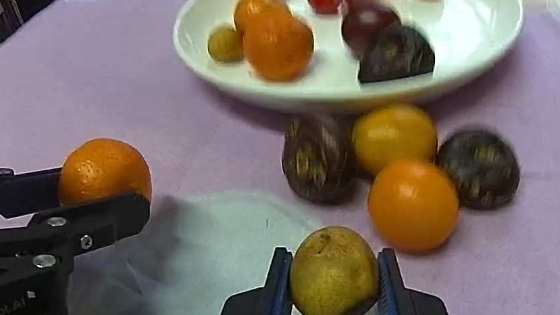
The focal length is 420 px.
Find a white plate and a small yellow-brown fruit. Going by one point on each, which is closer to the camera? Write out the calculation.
White plate: pixel (489, 11), depth ~ 29.0 cm
Small yellow-brown fruit: pixel (333, 286), depth ~ 10.1 cm
Depths: 10.1 < 29.0
Closer: small yellow-brown fruit
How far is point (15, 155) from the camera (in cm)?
25.8
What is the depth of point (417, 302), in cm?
9.3
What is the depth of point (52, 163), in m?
0.246
